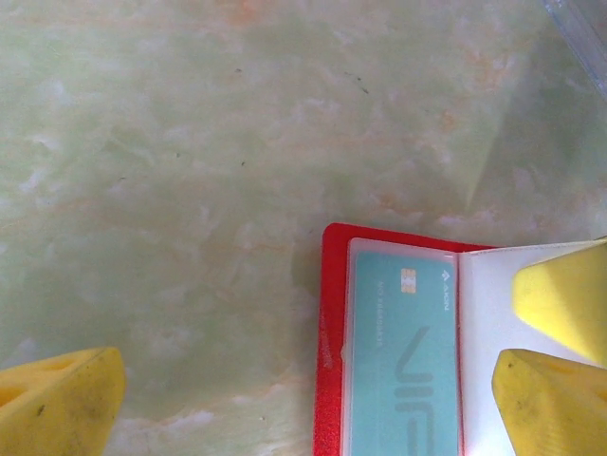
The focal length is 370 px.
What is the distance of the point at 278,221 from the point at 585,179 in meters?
0.20

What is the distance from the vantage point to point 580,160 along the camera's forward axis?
0.23 m

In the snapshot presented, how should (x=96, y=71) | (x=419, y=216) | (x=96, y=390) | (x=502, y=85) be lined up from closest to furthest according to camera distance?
(x=96, y=390)
(x=96, y=71)
(x=419, y=216)
(x=502, y=85)

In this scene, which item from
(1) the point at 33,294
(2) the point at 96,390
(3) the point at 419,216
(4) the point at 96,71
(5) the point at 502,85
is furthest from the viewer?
(5) the point at 502,85

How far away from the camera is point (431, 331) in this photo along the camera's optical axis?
17.4cm

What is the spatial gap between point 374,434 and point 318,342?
1.80 inches

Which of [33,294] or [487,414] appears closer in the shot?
[33,294]

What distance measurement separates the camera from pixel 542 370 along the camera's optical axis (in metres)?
0.07

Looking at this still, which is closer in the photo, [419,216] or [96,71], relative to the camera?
[96,71]

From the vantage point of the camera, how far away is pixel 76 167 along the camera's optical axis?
0.493ft

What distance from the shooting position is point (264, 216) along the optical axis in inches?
6.60

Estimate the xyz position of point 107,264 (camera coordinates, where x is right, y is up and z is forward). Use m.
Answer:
(-0.077, -0.015, 0.146)

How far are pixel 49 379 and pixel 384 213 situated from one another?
0.15 m

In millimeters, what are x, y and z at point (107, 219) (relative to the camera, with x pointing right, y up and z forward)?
(-79, 3, 149)

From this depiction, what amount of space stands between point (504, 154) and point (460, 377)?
12.7 cm

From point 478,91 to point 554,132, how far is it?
5.7 centimetres

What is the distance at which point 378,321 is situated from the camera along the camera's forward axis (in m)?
0.17

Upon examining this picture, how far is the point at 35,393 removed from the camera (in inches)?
2.62

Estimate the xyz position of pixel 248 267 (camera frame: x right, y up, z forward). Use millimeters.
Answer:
(-24, -17, 161)

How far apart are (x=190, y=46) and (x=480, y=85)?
166mm

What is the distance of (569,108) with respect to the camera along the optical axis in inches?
9.35

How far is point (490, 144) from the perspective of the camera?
21.3 cm
